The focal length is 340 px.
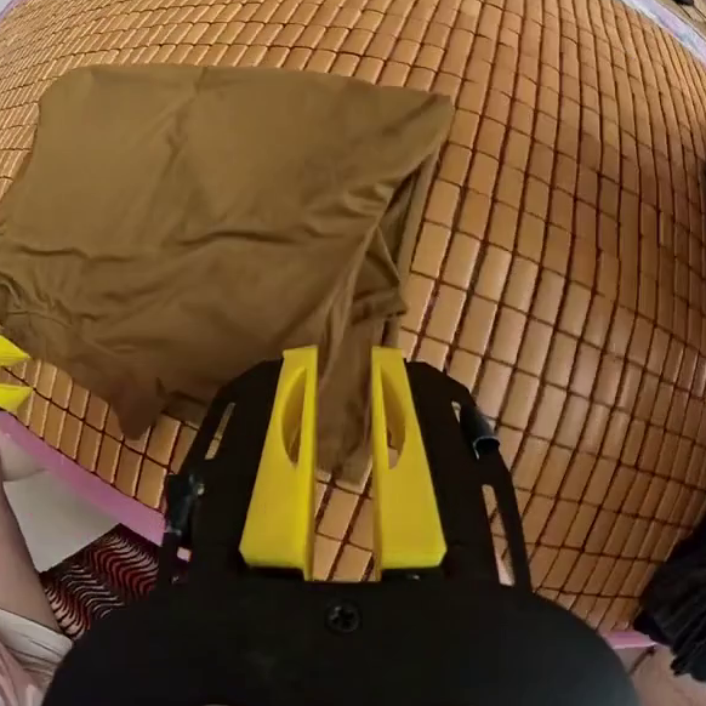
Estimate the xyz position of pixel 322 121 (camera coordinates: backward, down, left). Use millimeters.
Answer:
(-247, -194, 25)

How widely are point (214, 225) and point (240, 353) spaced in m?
0.106

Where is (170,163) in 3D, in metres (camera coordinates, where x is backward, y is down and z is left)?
(-0.248, -0.168, 0.162)

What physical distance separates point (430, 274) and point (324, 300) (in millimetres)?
78

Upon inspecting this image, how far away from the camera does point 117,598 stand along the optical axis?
0.315m

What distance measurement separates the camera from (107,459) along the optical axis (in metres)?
0.236

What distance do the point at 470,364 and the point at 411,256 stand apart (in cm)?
8.8

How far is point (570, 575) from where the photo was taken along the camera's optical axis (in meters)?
0.225

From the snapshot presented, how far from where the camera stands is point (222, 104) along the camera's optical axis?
25.2cm

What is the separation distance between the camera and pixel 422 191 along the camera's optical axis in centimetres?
23.9

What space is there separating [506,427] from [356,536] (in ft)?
0.452

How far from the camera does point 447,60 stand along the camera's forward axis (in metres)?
0.247

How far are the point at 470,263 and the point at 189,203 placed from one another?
22.8cm

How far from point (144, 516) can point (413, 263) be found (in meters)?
0.295

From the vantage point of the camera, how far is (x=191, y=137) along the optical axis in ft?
0.821

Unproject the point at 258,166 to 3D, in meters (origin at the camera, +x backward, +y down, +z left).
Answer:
(-0.247, -0.152, 0.076)

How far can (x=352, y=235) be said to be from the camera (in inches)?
9.11

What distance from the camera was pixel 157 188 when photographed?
0.247 metres
